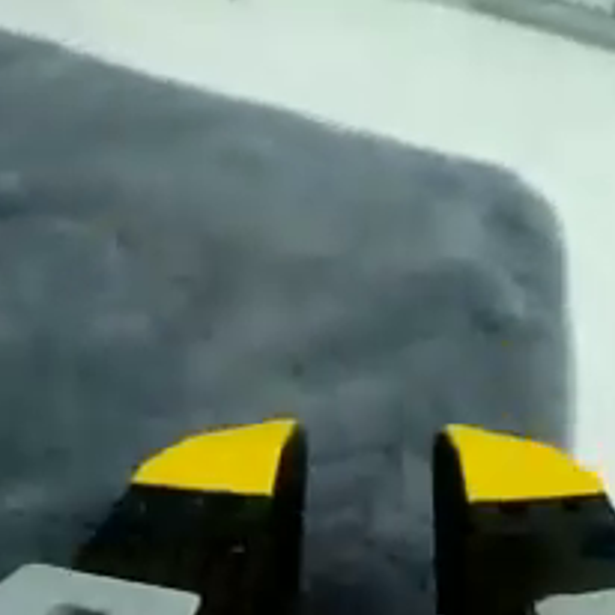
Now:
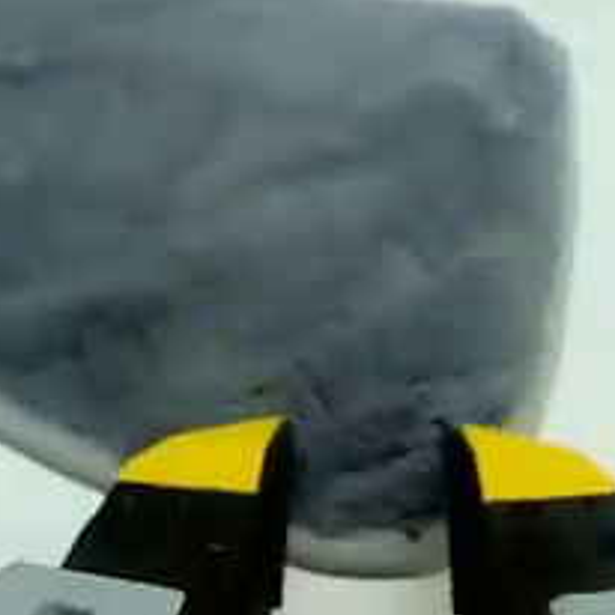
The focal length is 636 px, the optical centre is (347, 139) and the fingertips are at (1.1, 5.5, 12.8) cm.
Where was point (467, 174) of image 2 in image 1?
[472, 363]
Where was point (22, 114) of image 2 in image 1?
[7, 254]
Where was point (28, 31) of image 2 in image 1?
[10, 143]
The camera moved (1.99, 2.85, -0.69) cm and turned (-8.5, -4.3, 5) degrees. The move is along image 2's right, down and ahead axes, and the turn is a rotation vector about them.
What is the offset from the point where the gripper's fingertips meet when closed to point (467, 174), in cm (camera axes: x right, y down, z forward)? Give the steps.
Same point in image 1: (472, 363)
Lens distortion: too large to triangulate
Depth by eye ≈ 20.7 cm
Right of the camera = (x − centre x) × depth ÷ focal length = (467 − 347) × 20.7 ÷ 636 = 3.9 cm
Down from the camera = (y − centre y) × depth ÷ focal length = (174 − 139) × 20.7 ÷ 636 = 1.1 cm
Offset = (right, down, depth) − fingertips = (3.9, 1.1, 20.7) − (1.1, 5.5, 12.8) = (2.8, -4.4, 7.9) cm
Is that point where the fingertips would close? no
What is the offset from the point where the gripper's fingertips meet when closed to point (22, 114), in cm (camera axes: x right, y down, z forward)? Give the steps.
Same point in image 1: (7, 254)
Lens distortion: too large to triangulate
Depth by eye ≈ 21.6 cm
Right of the camera ≈ -12.2 cm
Down from the camera ≈ -0.9 cm
Offset = (right, down, depth) − fingertips = (-12.2, -0.9, 21.6) − (1.1, 5.5, 12.8) = (-13.3, -6.4, 8.8) cm
Is that point where the fingertips would close? no
